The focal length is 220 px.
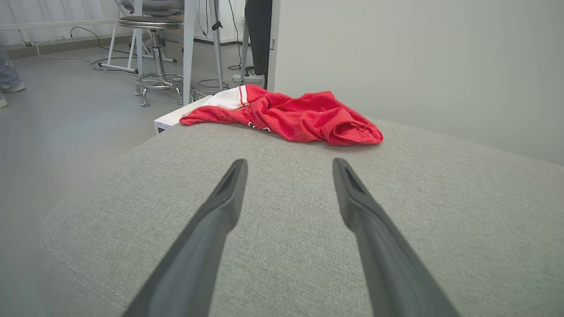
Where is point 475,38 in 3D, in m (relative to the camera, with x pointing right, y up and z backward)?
(0.506, 0.293, -0.532)

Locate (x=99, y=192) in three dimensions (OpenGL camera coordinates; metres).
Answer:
(-0.231, -0.053, -0.268)

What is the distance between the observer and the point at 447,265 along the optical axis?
20.7 centimetres

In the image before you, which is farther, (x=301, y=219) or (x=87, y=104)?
(x=87, y=104)

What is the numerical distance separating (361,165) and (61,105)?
5.682 feet

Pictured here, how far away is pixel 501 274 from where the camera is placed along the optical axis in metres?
0.20

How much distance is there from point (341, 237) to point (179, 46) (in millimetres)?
2840

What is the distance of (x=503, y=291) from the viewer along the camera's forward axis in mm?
188

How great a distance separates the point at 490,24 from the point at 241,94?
25.27 inches

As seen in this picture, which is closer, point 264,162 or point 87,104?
point 264,162

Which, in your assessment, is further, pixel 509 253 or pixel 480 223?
pixel 480 223

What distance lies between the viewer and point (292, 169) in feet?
1.00

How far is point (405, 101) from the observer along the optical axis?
2.210 feet

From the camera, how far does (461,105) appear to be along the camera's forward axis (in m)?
0.61

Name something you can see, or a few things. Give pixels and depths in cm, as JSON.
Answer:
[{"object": "stool", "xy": [152, 21], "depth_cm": 110.3}]

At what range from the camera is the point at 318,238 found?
22.5 centimetres

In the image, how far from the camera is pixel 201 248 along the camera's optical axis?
6.3 centimetres

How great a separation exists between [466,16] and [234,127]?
0.64 meters
